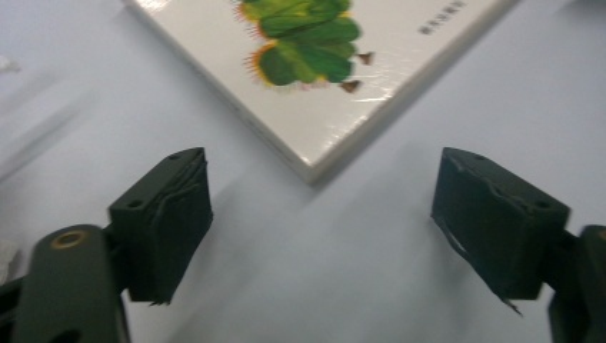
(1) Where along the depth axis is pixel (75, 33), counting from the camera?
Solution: 145mm
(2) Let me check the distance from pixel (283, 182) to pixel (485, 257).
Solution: 67mm
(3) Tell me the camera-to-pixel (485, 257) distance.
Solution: 76mm
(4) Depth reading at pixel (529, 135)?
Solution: 119mm
